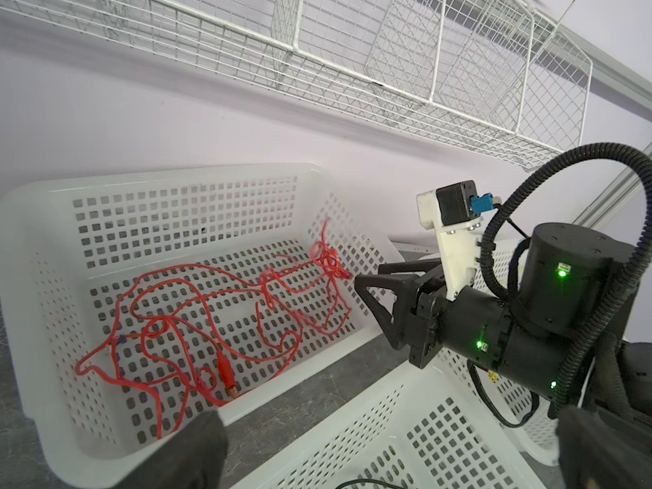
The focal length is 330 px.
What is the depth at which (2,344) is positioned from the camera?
35.8 centimetres

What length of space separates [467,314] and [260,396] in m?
0.178

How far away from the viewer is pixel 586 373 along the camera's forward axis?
8.20 inches

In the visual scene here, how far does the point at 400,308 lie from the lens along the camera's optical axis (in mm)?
291

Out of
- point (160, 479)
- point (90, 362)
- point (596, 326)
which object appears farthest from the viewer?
point (90, 362)

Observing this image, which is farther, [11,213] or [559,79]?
[559,79]

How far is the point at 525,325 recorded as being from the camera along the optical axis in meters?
0.232

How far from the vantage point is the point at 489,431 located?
310 millimetres

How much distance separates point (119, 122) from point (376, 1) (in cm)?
31.9

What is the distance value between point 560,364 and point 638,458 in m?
0.185

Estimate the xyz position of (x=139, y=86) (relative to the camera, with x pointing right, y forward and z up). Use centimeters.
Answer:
(-19.8, 40.8, 16.3)

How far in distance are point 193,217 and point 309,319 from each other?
0.187 meters

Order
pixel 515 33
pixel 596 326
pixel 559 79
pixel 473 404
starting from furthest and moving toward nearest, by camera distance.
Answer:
pixel 559 79 > pixel 515 33 > pixel 473 404 > pixel 596 326

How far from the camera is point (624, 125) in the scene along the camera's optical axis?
53.7 cm

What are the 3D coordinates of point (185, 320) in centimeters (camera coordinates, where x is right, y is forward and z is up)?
(-14.7, 39.8, -7.7)

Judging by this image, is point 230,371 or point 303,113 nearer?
point 230,371

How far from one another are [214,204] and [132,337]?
16.4 cm

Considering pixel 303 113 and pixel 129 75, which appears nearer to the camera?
pixel 129 75

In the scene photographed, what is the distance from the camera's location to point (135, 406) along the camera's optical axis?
346 mm

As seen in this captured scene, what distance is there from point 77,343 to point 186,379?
9.4 centimetres

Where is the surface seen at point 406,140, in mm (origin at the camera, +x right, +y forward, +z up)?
(129, 508, 153)

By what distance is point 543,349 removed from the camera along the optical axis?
0.740ft

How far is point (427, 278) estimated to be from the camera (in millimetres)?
287
